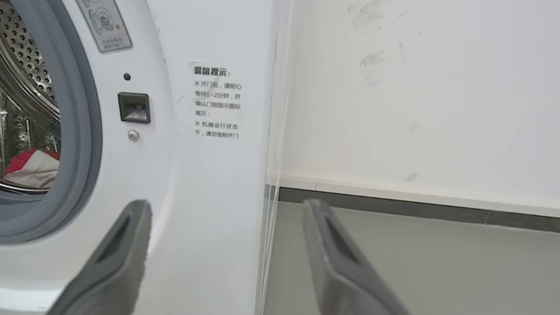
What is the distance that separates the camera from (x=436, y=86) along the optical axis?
827mm

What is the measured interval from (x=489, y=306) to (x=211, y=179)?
69.4 cm

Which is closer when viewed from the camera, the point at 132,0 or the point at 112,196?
the point at 132,0

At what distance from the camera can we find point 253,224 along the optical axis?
0.29 metres

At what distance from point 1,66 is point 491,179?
3.410 feet

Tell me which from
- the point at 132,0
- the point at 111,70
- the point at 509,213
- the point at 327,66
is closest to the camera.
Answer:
the point at 132,0

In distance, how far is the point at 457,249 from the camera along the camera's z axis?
87.9cm

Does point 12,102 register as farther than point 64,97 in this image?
Yes

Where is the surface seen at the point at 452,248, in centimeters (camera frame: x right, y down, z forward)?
(37.1, 19.9, 88.2)

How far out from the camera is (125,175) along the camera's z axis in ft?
0.98

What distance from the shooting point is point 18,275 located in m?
0.38

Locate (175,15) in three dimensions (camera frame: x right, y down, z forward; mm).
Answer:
(-60, -81, 218)

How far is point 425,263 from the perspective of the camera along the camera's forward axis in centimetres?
83.6

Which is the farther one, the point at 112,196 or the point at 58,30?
the point at 112,196

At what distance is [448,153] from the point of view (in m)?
0.89

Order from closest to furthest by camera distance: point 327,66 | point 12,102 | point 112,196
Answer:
point 112,196 → point 12,102 → point 327,66

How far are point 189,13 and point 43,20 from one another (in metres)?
0.11

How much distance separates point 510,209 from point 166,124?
35.33 inches

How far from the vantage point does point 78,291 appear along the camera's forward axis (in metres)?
0.07

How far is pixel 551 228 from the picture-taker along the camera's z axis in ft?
3.12

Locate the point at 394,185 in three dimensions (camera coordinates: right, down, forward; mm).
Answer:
(261, 67, 942)

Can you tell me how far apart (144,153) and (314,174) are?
0.70m

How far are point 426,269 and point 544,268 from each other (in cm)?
24.6
